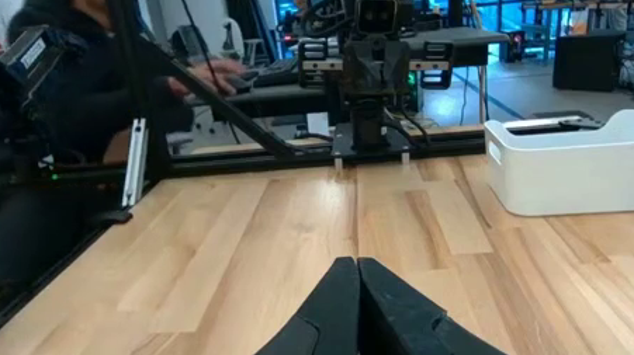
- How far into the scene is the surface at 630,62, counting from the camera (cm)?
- Approximately 445.5 cm
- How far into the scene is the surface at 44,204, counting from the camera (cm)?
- Approximately 74.6 cm
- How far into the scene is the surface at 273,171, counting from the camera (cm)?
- Approximately 75.8 cm
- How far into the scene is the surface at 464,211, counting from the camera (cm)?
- Approximately 54.2 cm
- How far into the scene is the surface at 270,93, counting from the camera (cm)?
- Approximately 110.7 cm
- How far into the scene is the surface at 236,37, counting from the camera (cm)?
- Approximately 458.5 cm
